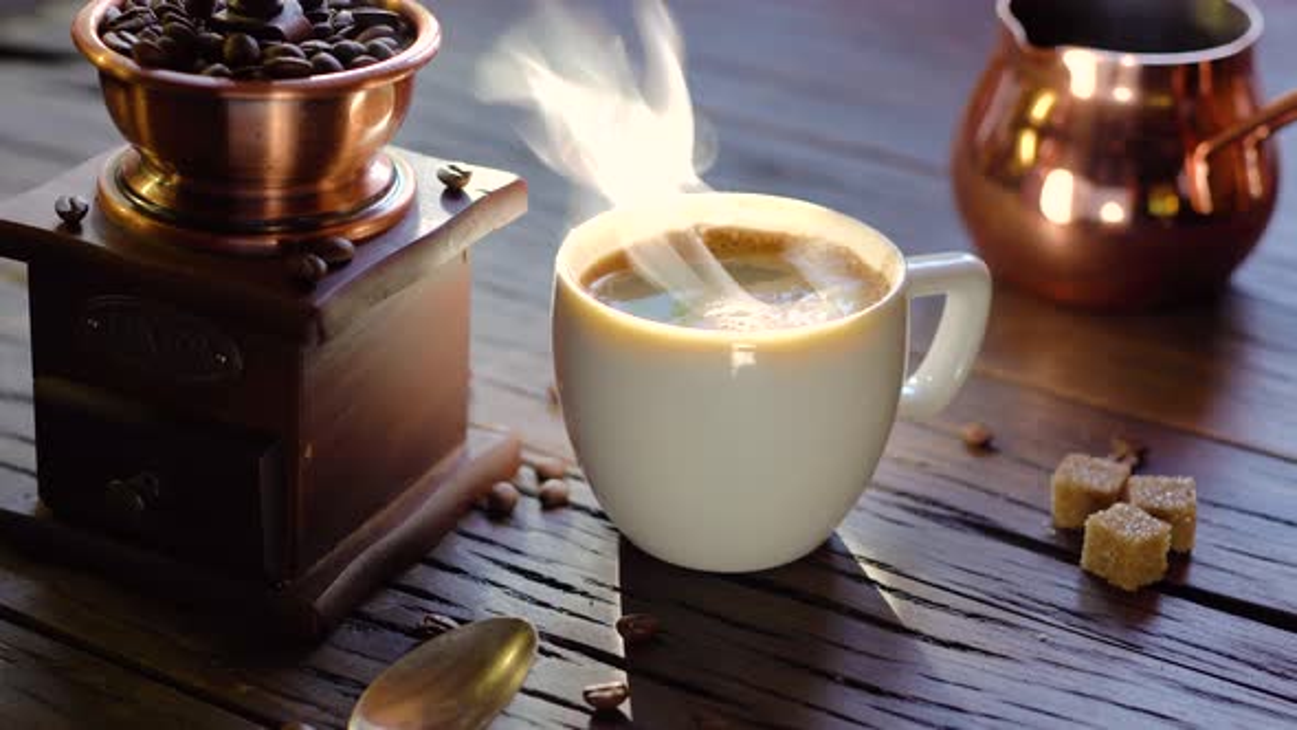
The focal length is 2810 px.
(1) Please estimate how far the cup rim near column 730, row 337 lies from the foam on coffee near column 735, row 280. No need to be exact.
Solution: 0.05 m
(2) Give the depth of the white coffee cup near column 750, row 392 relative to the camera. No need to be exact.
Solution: 0.65 m
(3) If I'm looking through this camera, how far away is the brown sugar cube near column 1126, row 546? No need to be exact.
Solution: 0.69 m
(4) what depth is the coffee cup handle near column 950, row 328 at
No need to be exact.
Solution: 0.71 m
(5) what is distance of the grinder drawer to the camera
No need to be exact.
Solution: 0.67 m
